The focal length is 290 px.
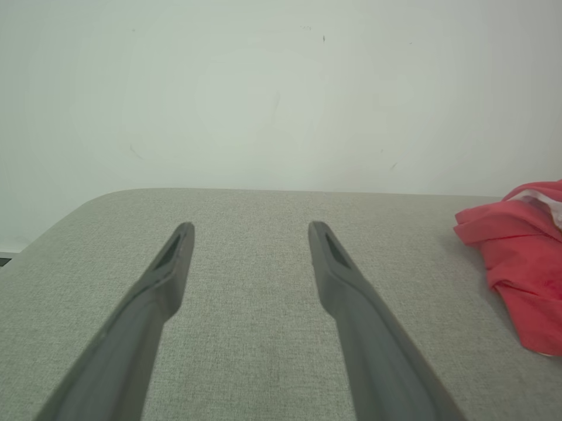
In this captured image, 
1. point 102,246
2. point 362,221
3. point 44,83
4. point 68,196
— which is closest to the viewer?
point 102,246

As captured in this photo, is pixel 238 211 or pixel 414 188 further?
pixel 414 188

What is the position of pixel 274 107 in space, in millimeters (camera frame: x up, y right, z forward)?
(225, -14, 627)

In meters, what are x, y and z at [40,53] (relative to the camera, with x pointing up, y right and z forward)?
(0.346, -0.520, 0.553)

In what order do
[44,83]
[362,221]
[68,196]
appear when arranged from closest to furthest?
[362,221]
[44,83]
[68,196]

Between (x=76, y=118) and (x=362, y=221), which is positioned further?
(x=76, y=118)

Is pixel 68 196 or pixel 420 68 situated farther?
pixel 68 196

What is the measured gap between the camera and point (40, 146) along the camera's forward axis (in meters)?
0.63

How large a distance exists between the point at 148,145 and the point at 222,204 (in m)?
0.33

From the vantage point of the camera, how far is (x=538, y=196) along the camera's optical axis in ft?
0.92

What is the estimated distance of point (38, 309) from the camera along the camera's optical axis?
240 mm

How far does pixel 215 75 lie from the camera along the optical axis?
1.949 feet

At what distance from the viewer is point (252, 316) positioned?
0.25 meters

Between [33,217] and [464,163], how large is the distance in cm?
112.4

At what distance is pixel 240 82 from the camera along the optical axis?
1.981 ft

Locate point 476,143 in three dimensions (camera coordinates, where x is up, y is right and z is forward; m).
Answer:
(0.151, 0.440, 0.683)

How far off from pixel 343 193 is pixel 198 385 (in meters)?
0.39

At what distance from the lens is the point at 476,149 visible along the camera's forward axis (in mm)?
689

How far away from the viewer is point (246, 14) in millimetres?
554

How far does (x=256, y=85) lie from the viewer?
0.61m

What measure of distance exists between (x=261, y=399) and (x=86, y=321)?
17.1cm

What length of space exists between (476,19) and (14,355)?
0.86 meters

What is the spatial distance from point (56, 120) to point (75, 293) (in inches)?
22.05
